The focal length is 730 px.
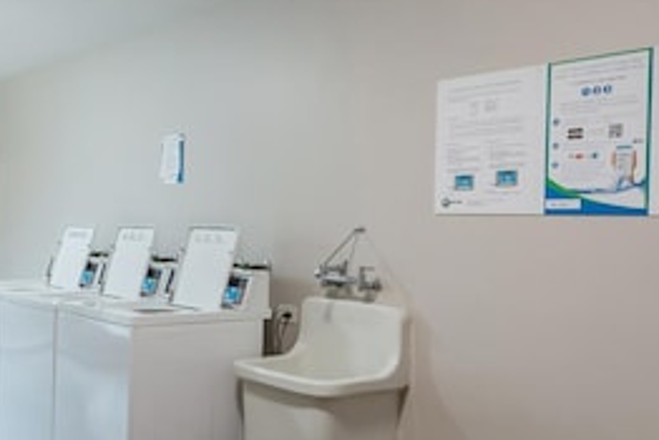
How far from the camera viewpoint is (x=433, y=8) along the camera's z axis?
108 inches

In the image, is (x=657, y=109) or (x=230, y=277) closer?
(x=657, y=109)

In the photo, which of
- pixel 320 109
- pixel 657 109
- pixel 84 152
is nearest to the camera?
pixel 657 109

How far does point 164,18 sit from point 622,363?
275cm

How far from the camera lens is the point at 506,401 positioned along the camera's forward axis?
254 centimetres

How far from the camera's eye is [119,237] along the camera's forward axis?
385 centimetres

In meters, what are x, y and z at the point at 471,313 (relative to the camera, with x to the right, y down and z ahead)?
(0.48, 0.33, 2.62)

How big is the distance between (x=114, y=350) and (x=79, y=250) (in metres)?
1.56

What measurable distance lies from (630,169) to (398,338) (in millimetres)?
995

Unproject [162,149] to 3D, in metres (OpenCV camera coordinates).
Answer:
(-0.92, -0.38, 3.88)

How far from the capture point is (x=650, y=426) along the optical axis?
2.24 meters

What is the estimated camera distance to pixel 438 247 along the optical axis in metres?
2.71

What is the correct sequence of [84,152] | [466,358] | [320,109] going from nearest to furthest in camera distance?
[466,358], [320,109], [84,152]

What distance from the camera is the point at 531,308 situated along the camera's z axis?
2477 mm

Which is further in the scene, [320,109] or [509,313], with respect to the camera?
[320,109]

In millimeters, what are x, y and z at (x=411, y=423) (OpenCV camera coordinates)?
(294, 765, 2790)

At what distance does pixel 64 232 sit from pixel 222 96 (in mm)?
1645

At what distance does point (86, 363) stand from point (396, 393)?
124 centimetres

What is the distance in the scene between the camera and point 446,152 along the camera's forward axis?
269 centimetres

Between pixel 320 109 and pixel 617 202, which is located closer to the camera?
pixel 617 202

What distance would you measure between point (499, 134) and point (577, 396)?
880 mm

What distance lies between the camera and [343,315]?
2.96 metres

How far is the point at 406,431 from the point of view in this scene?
9.19 feet
